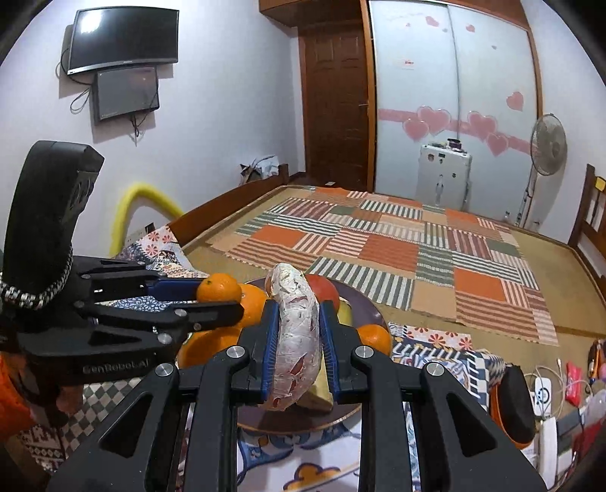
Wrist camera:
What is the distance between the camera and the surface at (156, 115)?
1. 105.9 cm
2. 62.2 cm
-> 1
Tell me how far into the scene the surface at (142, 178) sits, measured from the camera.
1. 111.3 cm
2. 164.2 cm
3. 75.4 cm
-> 1
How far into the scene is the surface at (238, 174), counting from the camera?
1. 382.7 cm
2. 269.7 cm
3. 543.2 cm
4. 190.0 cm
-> 4
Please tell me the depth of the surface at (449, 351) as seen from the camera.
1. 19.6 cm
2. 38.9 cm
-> 1
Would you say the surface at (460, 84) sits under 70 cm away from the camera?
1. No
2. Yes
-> 1
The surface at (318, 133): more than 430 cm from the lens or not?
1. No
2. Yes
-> 1
